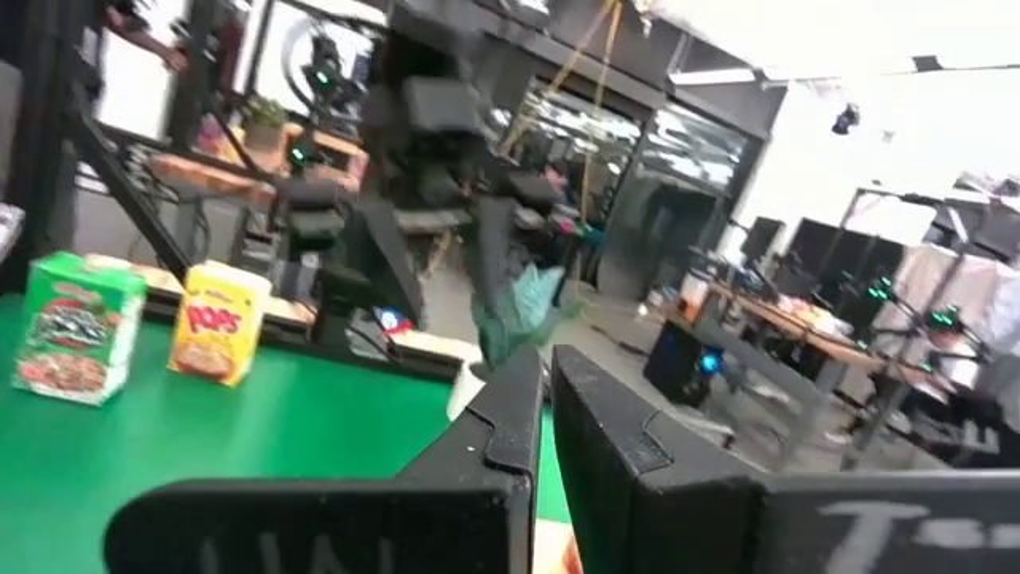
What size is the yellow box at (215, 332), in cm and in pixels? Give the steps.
True size ≈ 12.5 cm
Opposite edges: (205, 376), (232, 268)
Size in pixels = √((232 − 205)² + (376 − 268)²) = 111 px
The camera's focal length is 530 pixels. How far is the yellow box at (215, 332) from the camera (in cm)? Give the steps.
Depth = focal length × true size / size in pixels = 530 × 12.5 / 111 = 59.7 cm
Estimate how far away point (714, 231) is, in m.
5.181
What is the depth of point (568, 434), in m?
0.089
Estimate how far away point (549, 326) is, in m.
0.655
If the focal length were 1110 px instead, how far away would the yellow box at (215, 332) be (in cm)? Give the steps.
Depth = focal length × true size / size in pixels = 1110 × 12.5 / 111 = 125.0 cm
